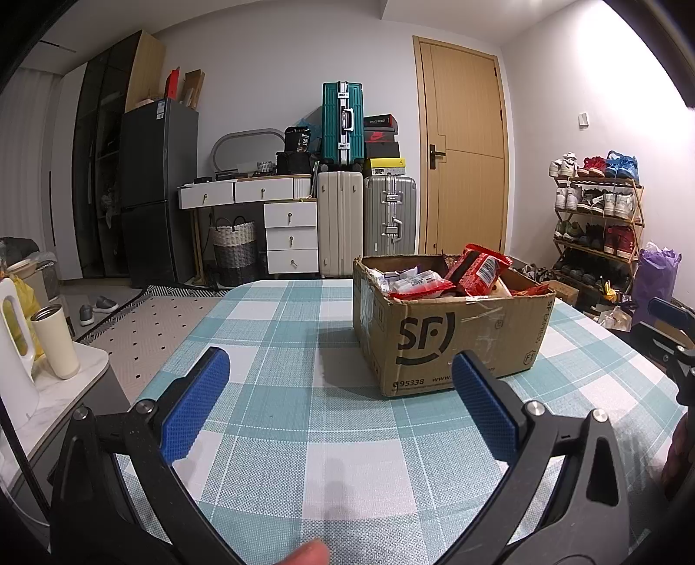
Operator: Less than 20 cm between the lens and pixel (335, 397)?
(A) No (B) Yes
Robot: (A)
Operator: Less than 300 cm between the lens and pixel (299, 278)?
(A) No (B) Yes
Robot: (B)
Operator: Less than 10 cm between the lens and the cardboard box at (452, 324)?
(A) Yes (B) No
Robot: (B)
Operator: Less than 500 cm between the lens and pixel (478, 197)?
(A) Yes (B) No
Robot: (A)
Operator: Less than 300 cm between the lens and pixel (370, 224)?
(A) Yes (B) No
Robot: (A)
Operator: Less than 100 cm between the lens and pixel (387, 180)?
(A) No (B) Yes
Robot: (A)
